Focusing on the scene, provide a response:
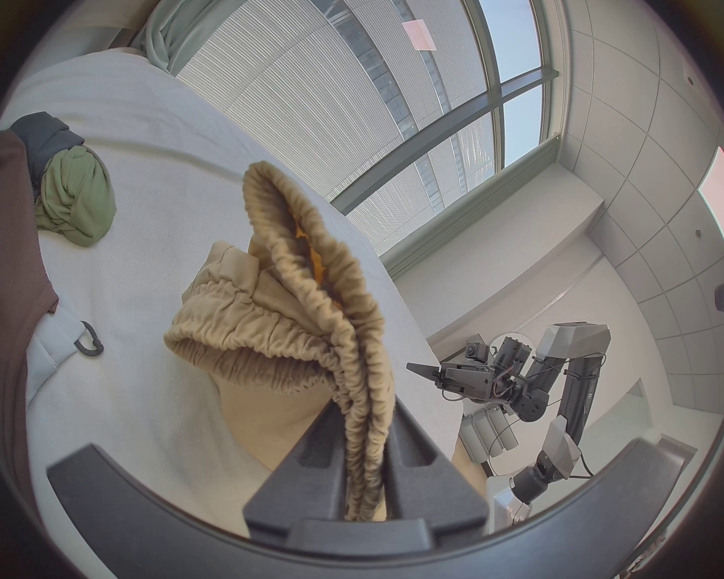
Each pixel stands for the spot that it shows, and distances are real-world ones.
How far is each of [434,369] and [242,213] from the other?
1.579 feet

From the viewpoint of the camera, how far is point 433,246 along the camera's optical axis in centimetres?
201.4

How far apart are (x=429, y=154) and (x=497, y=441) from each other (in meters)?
2.937

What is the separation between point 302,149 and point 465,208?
5.037ft

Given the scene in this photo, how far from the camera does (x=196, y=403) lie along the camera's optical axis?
0.133 metres

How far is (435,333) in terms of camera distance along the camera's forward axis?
1.973m

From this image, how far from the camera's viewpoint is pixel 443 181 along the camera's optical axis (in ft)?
5.300

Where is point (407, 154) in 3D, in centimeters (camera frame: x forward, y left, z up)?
(122.7, -32.2, 95.6)

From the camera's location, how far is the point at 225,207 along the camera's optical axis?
1.050 feet

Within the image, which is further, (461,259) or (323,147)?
(461,259)

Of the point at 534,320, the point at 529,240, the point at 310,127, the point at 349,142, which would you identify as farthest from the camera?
the point at 534,320

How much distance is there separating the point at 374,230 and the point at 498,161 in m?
1.581

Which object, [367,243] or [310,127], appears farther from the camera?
[367,243]

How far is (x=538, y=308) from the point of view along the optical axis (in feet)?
6.648

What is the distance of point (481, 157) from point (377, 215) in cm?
122.9

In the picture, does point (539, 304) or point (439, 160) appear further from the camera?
point (539, 304)

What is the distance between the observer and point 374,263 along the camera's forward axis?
1.212 meters

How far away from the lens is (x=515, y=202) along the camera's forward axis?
176.9 centimetres

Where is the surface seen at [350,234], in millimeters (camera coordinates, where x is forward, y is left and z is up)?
(1169, 69, 331)

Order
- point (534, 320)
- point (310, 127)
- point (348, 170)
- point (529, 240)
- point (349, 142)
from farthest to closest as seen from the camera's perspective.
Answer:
point (534, 320) > point (529, 240) > point (348, 170) > point (349, 142) > point (310, 127)

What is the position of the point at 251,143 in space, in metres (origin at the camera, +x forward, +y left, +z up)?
(0.657, 0.469, 0.622)

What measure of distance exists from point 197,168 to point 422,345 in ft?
3.512

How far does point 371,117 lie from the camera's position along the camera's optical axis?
1.015 m
